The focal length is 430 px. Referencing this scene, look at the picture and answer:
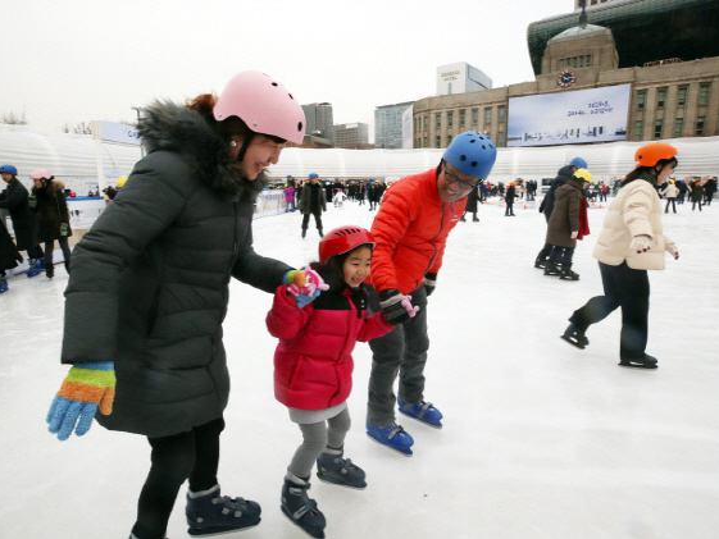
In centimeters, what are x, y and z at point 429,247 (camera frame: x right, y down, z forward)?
(31, -10, 191)

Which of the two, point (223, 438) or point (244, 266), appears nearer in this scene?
point (244, 266)

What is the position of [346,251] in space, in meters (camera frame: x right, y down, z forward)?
(-0.04, -0.06, 1.43)

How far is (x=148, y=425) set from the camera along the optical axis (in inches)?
41.8

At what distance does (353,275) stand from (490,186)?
105 feet

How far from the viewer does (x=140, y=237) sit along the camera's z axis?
35.8 inches

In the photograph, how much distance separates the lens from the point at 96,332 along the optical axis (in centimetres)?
84

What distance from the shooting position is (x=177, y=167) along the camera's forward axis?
1.00 m

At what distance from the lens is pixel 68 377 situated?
83 centimetres

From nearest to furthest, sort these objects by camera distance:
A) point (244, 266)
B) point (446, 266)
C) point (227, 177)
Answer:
point (227, 177), point (244, 266), point (446, 266)

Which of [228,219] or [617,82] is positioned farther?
[617,82]

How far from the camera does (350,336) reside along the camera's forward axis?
4.81 feet

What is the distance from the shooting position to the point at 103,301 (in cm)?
85

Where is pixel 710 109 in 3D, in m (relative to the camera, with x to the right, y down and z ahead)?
(32.20, -14.71, 40.54)

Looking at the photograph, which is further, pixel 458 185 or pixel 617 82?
pixel 617 82

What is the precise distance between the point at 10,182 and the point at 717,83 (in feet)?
175

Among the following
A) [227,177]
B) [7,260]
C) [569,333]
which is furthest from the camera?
[7,260]

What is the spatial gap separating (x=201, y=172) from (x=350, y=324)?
2.29 feet

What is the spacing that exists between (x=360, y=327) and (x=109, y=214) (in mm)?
884

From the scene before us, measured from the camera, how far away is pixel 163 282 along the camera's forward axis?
3.38ft

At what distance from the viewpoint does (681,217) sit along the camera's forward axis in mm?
13968

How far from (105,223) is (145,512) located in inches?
31.3

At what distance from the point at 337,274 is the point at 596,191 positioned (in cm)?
2845
